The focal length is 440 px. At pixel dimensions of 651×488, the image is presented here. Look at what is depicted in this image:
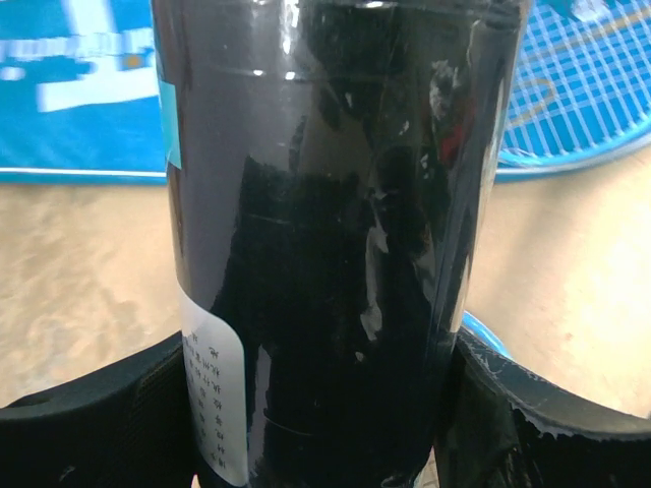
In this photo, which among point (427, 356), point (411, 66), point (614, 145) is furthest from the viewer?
point (614, 145)

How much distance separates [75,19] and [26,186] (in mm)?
135

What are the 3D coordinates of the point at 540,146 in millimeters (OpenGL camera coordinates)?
(137, 62, -269)

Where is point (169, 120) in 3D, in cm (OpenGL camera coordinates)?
(-2.5, 2.0, -7.3)

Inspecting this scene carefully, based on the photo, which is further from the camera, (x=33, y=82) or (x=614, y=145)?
(x=33, y=82)

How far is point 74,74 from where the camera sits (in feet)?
1.096

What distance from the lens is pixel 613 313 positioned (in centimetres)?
26.3

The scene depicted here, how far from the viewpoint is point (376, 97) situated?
61 mm

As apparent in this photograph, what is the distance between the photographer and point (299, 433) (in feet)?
0.278

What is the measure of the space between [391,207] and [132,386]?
61mm

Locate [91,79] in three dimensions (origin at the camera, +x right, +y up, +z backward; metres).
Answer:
(-0.172, 0.121, -0.333)

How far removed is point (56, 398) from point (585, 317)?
0.930 ft

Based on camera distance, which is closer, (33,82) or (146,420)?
(146,420)

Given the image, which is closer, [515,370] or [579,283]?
[515,370]

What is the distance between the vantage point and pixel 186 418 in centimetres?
11.3

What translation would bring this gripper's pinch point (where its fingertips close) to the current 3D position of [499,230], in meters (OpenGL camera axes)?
(0.115, 0.036, -0.137)

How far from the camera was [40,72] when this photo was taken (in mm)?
335

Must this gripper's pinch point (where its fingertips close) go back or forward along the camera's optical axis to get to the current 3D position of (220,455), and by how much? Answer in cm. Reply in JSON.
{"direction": "back", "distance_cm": 5.0}

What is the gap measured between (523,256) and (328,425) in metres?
0.236

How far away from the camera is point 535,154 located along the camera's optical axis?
0.882ft

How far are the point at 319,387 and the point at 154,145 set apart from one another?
28.4cm

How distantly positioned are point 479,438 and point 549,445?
0.036m

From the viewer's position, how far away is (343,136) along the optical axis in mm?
62

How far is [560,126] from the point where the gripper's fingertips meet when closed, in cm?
21.7

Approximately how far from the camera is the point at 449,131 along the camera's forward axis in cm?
6.6

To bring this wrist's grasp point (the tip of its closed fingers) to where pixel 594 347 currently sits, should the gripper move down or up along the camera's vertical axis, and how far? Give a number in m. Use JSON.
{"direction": "down", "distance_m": 0.039}

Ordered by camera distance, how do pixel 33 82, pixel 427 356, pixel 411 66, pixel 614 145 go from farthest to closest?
1. pixel 33 82
2. pixel 614 145
3. pixel 427 356
4. pixel 411 66
